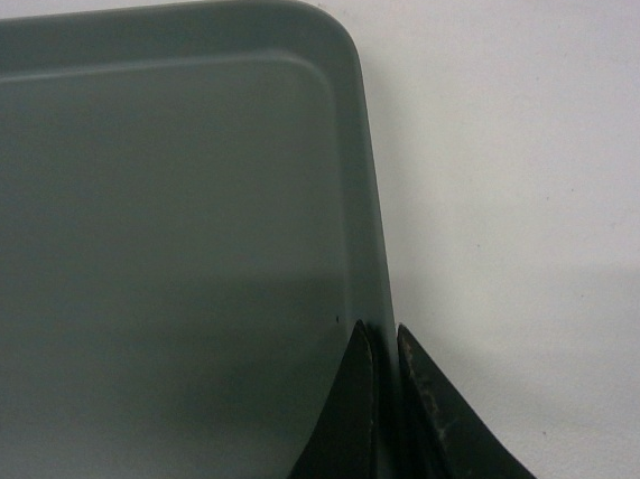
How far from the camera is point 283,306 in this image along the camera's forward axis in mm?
112

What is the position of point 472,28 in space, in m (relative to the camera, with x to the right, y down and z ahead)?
(0.055, -0.076, 0.159)

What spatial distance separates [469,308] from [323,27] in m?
0.100

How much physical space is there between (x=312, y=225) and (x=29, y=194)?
0.084 m

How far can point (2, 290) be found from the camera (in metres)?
0.119

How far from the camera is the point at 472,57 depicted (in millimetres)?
155

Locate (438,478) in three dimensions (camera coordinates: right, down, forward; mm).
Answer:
(17, 35, 64)

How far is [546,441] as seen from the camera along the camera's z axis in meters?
0.096

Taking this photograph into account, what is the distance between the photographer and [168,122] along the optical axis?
0.140 metres

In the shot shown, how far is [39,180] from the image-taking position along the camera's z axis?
0.135 metres

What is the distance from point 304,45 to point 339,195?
0.061 m

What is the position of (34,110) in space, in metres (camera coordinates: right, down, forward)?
(-0.095, -0.043, 0.152)

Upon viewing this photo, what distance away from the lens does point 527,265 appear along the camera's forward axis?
0.119 m

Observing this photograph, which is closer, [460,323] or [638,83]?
[460,323]

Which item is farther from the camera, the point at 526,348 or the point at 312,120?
the point at 312,120

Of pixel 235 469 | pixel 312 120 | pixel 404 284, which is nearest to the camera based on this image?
pixel 235 469

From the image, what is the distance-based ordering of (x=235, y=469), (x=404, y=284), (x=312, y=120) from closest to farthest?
(x=235, y=469) → (x=404, y=284) → (x=312, y=120)

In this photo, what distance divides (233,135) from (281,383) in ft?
0.243

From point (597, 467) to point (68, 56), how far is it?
20.0 cm

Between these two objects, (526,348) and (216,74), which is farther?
(216,74)

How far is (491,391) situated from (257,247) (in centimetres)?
6.7

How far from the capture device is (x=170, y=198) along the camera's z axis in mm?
128

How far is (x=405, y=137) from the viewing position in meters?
0.144
